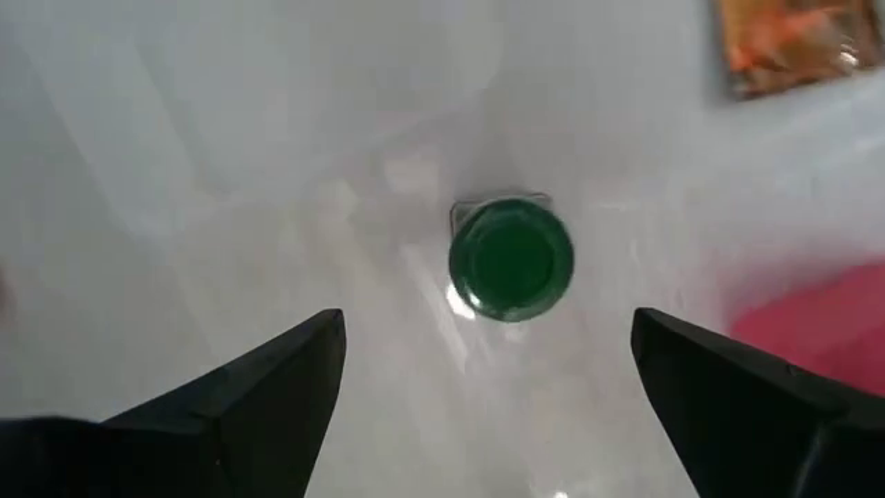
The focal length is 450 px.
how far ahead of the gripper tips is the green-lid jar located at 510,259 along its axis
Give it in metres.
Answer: 0.040 metres in the pointing direction.
